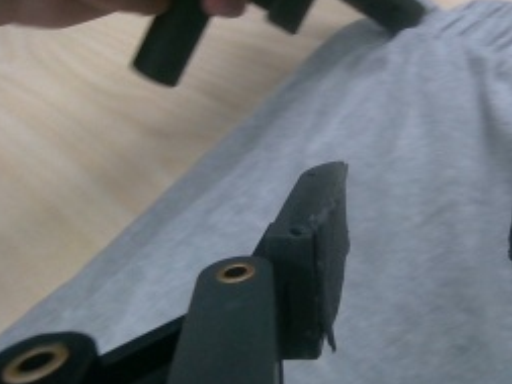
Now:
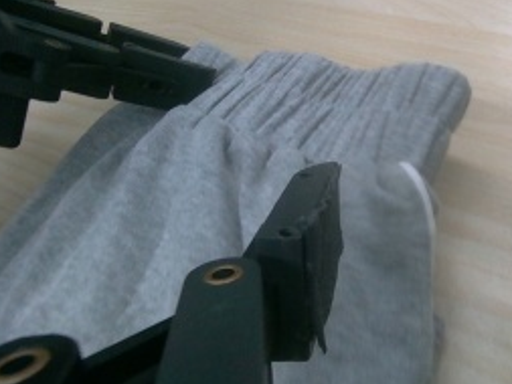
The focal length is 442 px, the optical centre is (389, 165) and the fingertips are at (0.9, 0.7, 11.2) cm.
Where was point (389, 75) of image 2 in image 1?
out of view
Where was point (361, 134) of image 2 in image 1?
out of view
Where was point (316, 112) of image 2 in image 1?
out of view
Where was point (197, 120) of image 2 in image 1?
[436, 35]
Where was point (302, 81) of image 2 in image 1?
out of view
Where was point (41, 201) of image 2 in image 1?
[289, 88]
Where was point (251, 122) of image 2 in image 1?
[485, 41]
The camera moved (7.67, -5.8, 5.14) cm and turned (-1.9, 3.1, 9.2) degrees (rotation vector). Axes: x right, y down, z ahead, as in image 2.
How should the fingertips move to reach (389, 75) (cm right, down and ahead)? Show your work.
Match in image 1: out of view, so can't triangulate
Depth: about 17.7 cm
Right of the camera = (x - centre x) * depth / focal length = (389 - 389) * 17.7 / 442 = 0.0 cm
Down from the camera = (y - centre y) * depth / focal length = (75 - 165) * 17.7 / 442 = -3.6 cm
From the fingertips = (right, down, depth) - fingertips = (0.0, -3.6, 17.7) - (0.9, 0.7, 11.2) = (-0.9, -4.3, 6.5) cm
Between the fingers? no
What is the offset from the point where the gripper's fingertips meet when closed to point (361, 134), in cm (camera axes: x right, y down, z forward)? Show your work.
Match in image 1: out of view, so can't triangulate
Depth: about 16.4 cm
Right of the camera = (x - centre x) * depth / focal length = (361 - 389) * 16.4 / 442 = -1.0 cm
Down from the camera = (y - centre y) * depth / focal length = (134 - 165) * 16.4 / 442 = -1.2 cm
From the fingertips = (right, down, depth) - fingertips = (-1.0, -1.2, 16.4) - (0.9, 0.7, 11.2) = (-1.9, -1.9, 5.2) cm
Between the fingers? no
